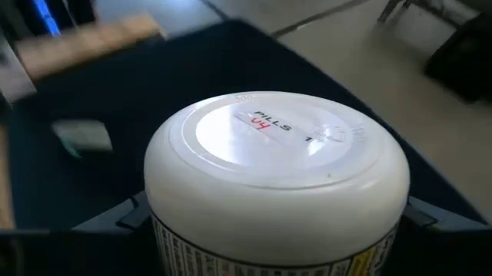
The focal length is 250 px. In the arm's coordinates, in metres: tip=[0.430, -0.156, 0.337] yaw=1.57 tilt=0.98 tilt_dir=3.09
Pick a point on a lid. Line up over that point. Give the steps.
Lid: pixel (277, 146)
Where the gripper would land: (268, 180)
Error right in the image ≈ -0.006 m, after correcting for the viewing angle (in raw pixels, the point is right of the landing spot)
Error up in the image ≈ -0.012 m, after correcting for the viewing angle (in raw pixels, the point is above the landing spot)
Image right, in the arm's axes = (cos(yaw), sin(yaw)) = (cos(1.57), sin(1.57)) = (0.001, 1.000)
Image up, in the arm's axes = (-sin(yaw), cos(yaw)) = (-1.000, 0.001)
Move = error right × image right + error up × image up = -0.006 × (0.001, 1.000) + (-0.012) × (-1.000, 0.001) = (0.012, -0.006) m
New position = tip + move = (0.430, -0.156) + (0.012, -0.006) = (0.442, -0.162) m
Distance to move = √(0.012² + (-0.006)²) = 0.013 m
Lined up to begin with (within 0.02 m)? 0.013 < 0.02, so yes
